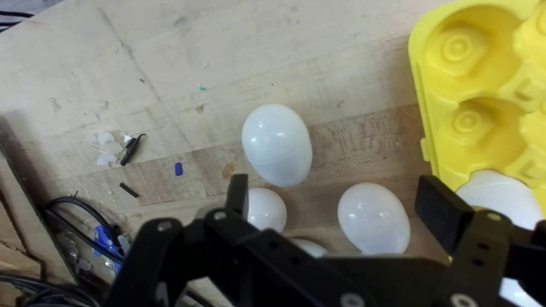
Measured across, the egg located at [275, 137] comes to 4.4 centimetres.
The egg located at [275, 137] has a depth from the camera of 19.9 centimetres.
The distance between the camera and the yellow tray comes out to 17.4 centimetres.
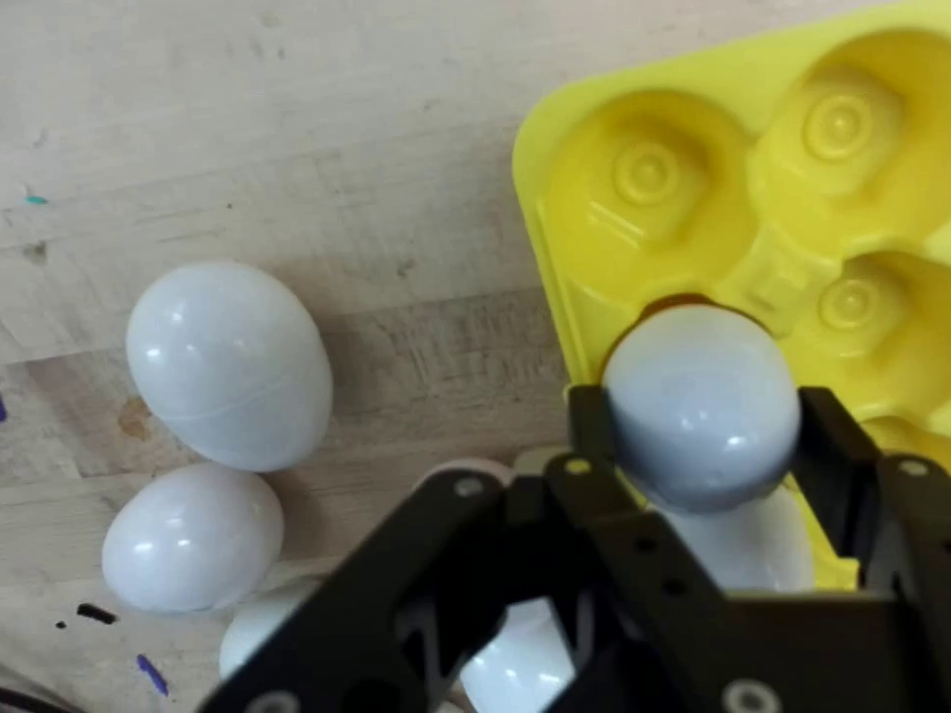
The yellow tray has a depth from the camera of 18.0 centimetres.
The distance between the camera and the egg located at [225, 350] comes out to 17.8 centimetres.
